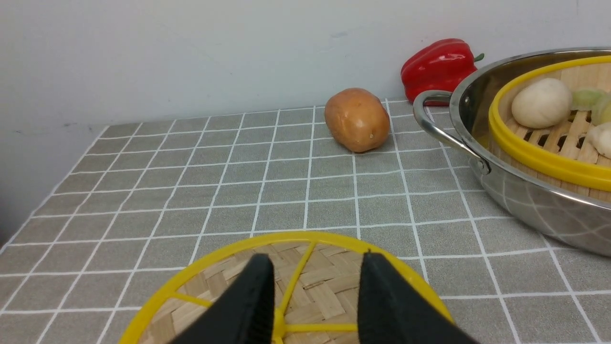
Q1. whats closer to the camera the yellow-rimmed bamboo steamer or the brown potato
A1. The yellow-rimmed bamboo steamer is closer to the camera.

Q2. would the brown potato be more than 0.04 meters across
A2. yes

Q3. From where this photo was taken, how far away is the shiny steel pot?
A3. 0.292 meters, roughly.

Q4. Tell me the distance from the viewpoint to the red bell pepper.
A4. Somewhere near 0.485 meters.

